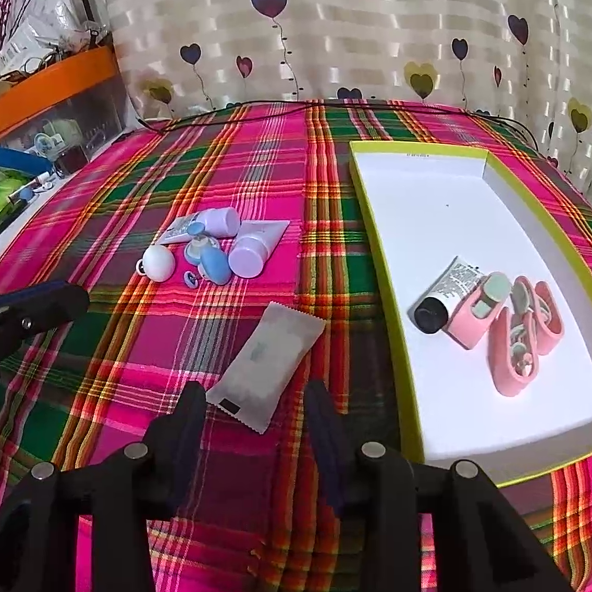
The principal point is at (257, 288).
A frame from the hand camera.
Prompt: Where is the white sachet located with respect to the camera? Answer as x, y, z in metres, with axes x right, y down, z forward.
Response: (-0.003, 0.043, 0.154)

